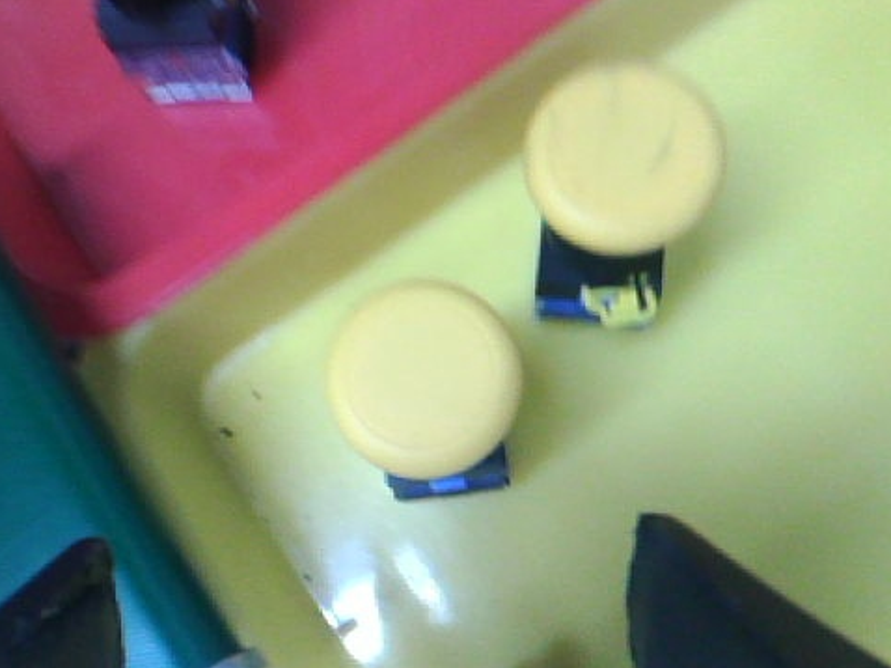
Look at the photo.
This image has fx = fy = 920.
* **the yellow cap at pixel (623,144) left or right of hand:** right
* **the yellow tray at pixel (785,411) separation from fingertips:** 16 centimeters
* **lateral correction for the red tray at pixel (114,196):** left by 8 centimeters
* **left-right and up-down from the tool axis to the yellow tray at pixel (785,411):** right by 10 centimeters, down by 3 centimeters
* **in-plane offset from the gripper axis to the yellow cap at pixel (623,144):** right by 5 centimeters, up by 4 centimeters
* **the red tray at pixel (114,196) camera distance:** 28 centimeters
